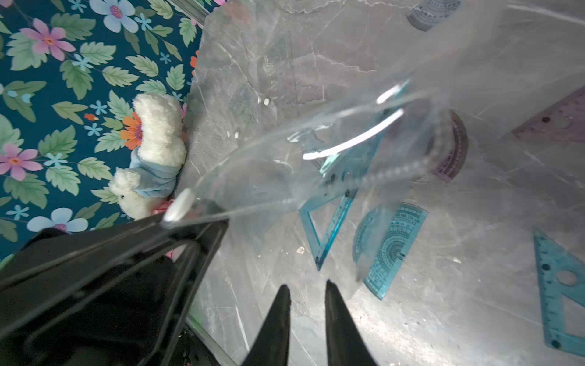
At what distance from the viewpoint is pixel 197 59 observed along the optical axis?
60.9 cm

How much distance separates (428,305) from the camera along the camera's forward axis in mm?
192

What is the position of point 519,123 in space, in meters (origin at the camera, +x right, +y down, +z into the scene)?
(0.188, -0.044, 0.176)

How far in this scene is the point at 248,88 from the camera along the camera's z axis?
1.396ft

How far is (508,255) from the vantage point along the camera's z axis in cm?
16.7

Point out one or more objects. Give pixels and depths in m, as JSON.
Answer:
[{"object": "blue set square", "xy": [339, 222], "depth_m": 0.251}, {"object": "blue protractor", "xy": [391, 250], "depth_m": 0.219}, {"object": "purple protractor", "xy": [452, 152], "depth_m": 0.201}]

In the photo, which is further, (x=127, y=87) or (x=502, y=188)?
(x=127, y=87)

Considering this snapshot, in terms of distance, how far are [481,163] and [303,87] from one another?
9.94 inches

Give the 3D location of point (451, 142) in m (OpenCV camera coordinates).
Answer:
(0.148, -0.033, 0.203)

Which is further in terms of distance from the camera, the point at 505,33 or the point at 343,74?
the point at 343,74

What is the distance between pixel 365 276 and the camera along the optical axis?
22.9 centimetres

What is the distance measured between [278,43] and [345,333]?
0.44 metres

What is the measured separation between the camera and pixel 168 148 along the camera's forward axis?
1.565 ft

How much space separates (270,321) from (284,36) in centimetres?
42.9

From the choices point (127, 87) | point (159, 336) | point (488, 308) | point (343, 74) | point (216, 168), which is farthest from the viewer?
point (127, 87)

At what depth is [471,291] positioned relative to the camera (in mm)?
176

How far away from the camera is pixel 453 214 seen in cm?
19.3

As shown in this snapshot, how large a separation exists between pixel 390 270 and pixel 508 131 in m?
0.16
